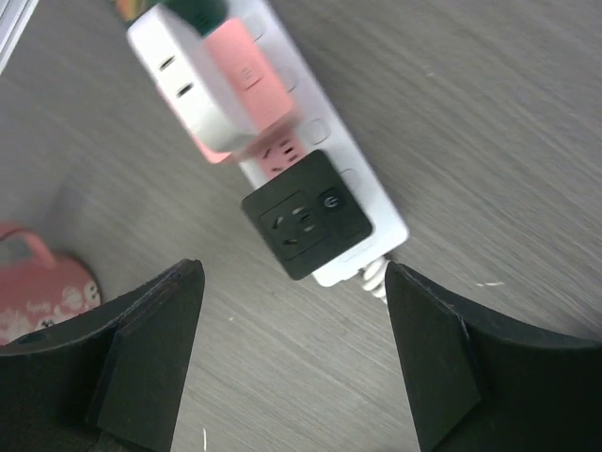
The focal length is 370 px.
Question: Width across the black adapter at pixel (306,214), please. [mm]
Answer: Approximately 57mm

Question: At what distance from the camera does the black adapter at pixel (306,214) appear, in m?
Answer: Approximately 0.213m

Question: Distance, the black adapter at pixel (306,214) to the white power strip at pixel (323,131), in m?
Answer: Approximately 0.080m

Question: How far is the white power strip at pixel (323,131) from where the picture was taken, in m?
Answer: Approximately 0.263m

